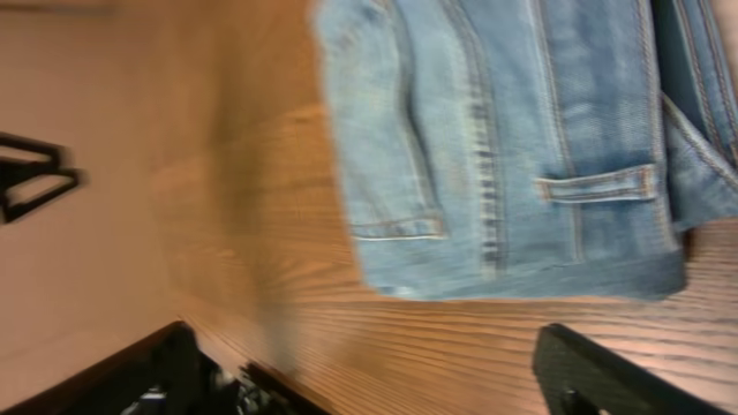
Query: nearer the camera? the surface at (112, 364) or the surface at (165, 196)
Result: surface at (112, 364)
Query: Is the surface at (456, 266) more distant from the camera than 10 centimeters?
Result: Yes.
Query: What's the straight distance from the surface at (420, 274) over to the surface at (205, 35) (cm)? A rough figure will do. Leave out the unit.
Result: 48
Query: Depth of the surface at (420, 274) from the viewer (cm)? A rough figure will do. Leave out the unit.
Result: 24
Query: From where the camera sits, does the surface at (205, 35) lie nearer than the surface at (511, 242)?
Result: No.
Query: how far away is the surface at (502, 187) from the camera in this shot
[cm] A rough figure will do. Leave out the unit.
Result: 19
Query: What's the 3D distance the surface at (456, 266) to the surface at (112, 364) (cm)? A rough figure will do. Leave out the unit.
Result: 18
